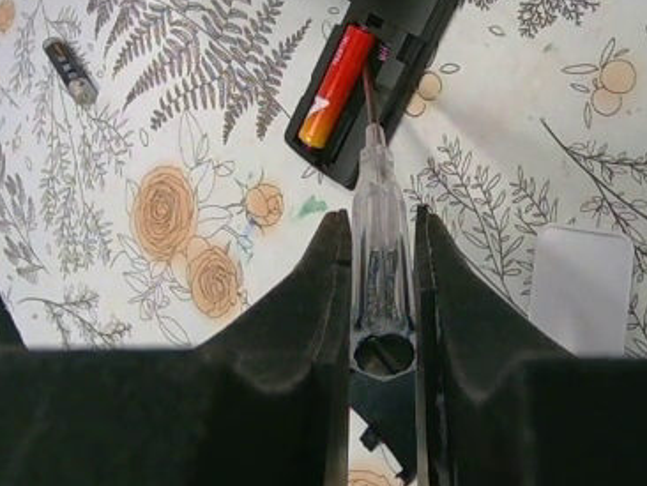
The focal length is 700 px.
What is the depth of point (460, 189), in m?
0.218
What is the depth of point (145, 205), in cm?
29.7
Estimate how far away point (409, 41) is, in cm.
21.9
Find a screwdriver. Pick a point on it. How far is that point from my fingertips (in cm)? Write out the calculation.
Where the fingertips would meet: pixel (390, 229), depth ≈ 14.9 cm
Screwdriver: pixel (382, 331), depth ≈ 11.8 cm
Ahead = object depth − fingertip depth = 11.8 − 14.9 = -3.1 cm
Right of the fingertips ≈ -0.1 cm
Down from the fingertips ≈ 1.3 cm
Straight-line distance = √(ahead² + right² + down²) = √((-3.1)² + (-0.1)² + 1.3²) = 3.4 cm
